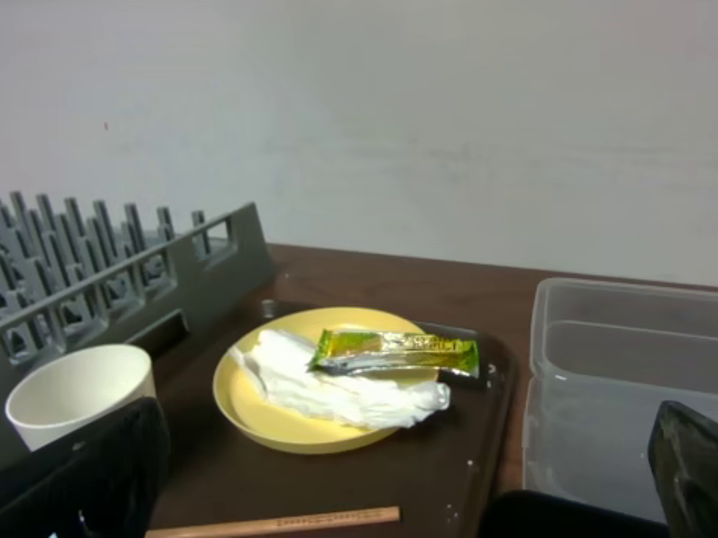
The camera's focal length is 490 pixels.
1. I'd like to know the vertical offset, gripper frame, from my fingers' line to the chopstick. (Unit: m)
0.191 m down
2. Give the lateral move that would center the gripper on the chopstick. (Unit: m)
0.018 m to the left
3. State the lateral offset of the plate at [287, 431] with respect to the gripper tips. (Unit: m)
0.086 m to the left
4. What advance is still needed to bring the fingertips level with the yellow-green snack wrapper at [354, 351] in m?
approximately 0.260 m
5. The yellow-green snack wrapper on the left side of the tool? True or false?
true
6. how far is the plate in front of gripper along the direction its pointing
(Unit: m)
approximately 0.207 m
7. What is the distance between the camera and the chopstick in m?
approximately 0.297 m
